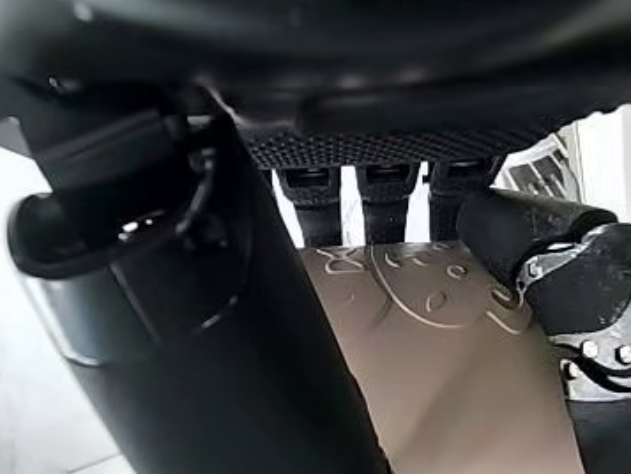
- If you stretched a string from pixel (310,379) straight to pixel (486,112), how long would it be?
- 4 centimeters
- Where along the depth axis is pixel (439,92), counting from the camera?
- 6 centimeters
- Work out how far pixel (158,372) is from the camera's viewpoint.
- 6 centimeters
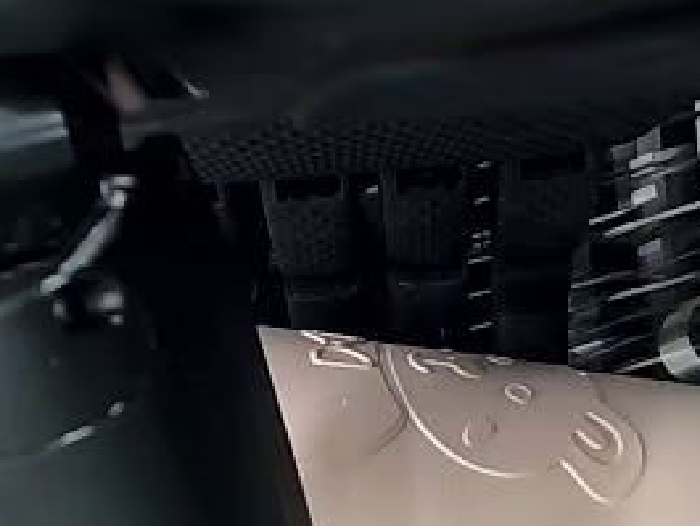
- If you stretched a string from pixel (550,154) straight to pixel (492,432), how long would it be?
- 4 centimeters
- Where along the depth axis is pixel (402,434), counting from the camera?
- 11 centimeters
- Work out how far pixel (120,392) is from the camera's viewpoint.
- 5 centimeters
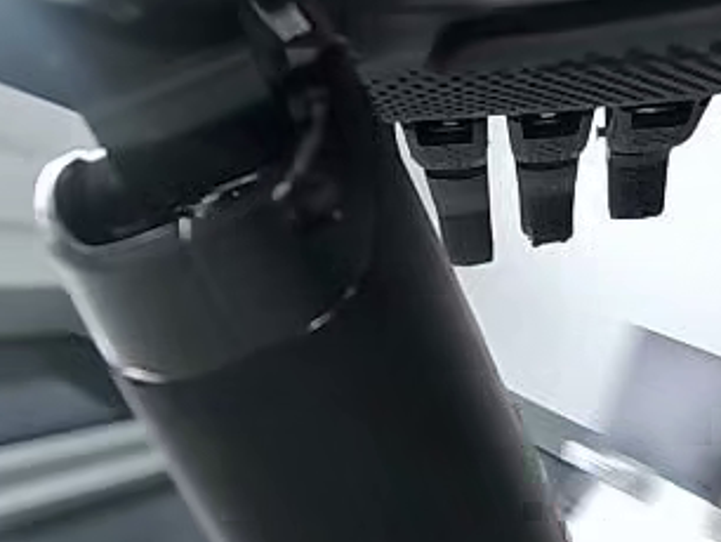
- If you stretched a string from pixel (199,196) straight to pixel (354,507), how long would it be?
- 3 centimeters
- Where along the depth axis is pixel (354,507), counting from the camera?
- 6 centimeters
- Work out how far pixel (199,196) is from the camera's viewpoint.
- 6 centimeters
